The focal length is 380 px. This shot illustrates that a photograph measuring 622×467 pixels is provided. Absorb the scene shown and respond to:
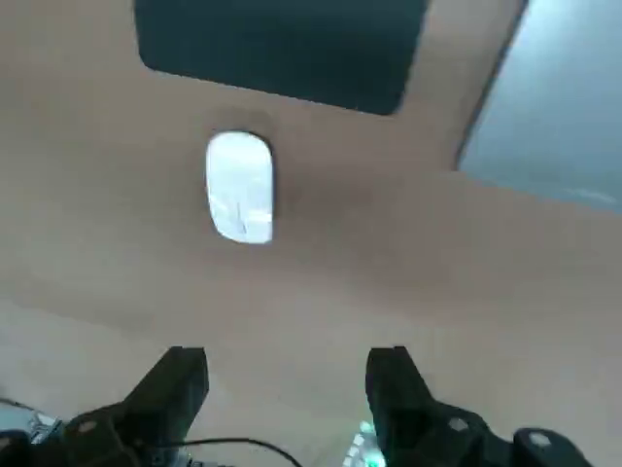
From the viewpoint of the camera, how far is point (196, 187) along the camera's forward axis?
1.163 ft

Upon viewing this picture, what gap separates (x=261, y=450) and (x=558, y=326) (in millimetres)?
519

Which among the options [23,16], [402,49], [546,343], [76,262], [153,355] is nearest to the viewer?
[402,49]

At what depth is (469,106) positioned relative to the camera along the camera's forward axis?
0.908 feet

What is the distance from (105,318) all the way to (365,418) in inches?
15.19

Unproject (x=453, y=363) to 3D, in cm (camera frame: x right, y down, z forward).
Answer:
(16.4, 14.8, 44.0)

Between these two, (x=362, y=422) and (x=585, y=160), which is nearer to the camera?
(x=585, y=160)

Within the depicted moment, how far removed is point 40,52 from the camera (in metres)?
0.304

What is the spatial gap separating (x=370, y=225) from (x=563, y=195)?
158 millimetres

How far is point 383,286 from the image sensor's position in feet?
1.275

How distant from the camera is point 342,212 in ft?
1.132

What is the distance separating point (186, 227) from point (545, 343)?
399 mm

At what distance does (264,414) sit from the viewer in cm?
57.4

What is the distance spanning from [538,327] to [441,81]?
0.909 feet

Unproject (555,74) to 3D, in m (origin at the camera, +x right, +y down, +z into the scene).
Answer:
(0.162, -0.110, 0.251)

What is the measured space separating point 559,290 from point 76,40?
18.68 inches

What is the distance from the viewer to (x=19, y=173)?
0.379 metres

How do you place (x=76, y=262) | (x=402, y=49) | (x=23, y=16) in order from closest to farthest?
(x=402, y=49)
(x=23, y=16)
(x=76, y=262)

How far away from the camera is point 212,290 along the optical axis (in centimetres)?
43.2

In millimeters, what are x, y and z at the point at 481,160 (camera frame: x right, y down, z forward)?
(131, -61, 293)

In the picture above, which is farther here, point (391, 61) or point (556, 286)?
point (556, 286)

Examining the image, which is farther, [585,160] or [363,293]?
[363,293]

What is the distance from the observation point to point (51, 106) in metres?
0.330
